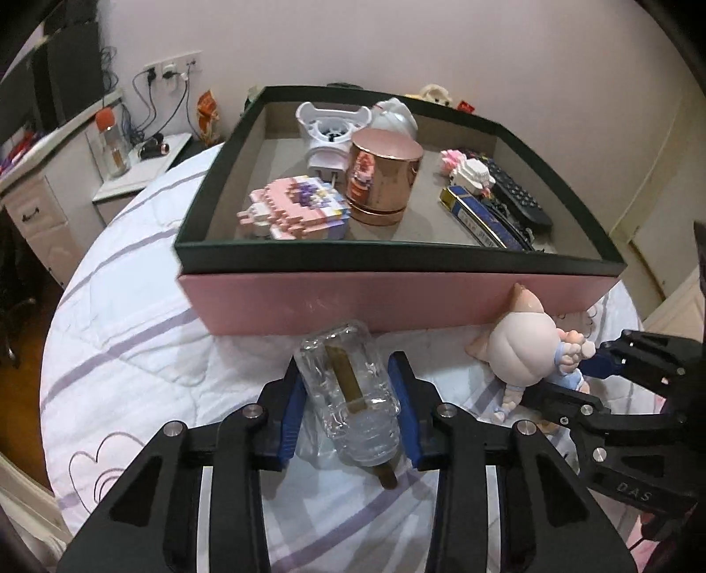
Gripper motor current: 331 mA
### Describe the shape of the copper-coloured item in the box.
It is a cylinder, like a mug or cup.

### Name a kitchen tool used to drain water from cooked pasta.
a colander

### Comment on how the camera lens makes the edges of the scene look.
The view is wide-angle, with curved distortion and dark corners.

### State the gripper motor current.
331 mA

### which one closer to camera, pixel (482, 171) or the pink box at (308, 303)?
the pink box at (308, 303)

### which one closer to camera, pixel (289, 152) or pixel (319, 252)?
pixel (319, 252)

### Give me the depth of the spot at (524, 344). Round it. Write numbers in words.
ten centimetres

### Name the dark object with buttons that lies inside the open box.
a black remote control

